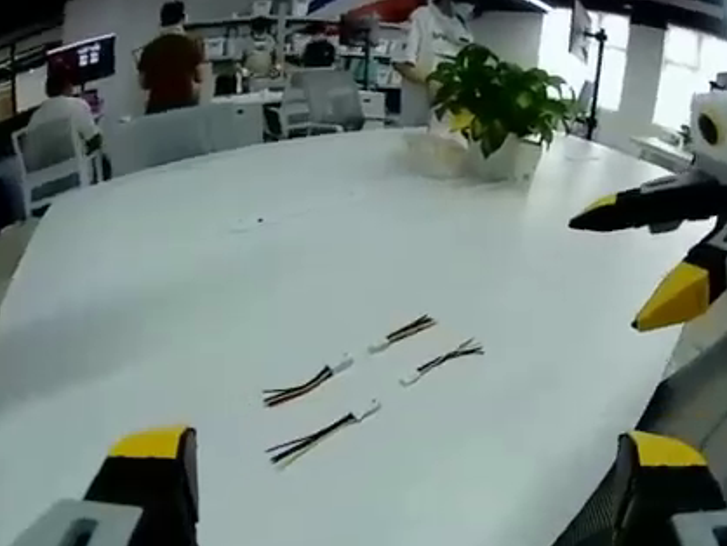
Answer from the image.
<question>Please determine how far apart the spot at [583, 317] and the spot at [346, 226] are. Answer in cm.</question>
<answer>I get 38.2 centimeters.</answer>
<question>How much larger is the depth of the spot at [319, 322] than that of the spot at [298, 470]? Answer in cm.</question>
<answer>Looks like 14.7 centimeters.</answer>
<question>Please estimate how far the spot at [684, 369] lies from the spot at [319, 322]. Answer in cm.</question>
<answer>Just about 40.0 centimeters.</answer>
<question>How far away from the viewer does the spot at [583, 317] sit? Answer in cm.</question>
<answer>Depth: 38.8 centimeters.</answer>
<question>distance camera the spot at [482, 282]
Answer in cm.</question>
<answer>The depth is 45.7 centimeters.</answer>
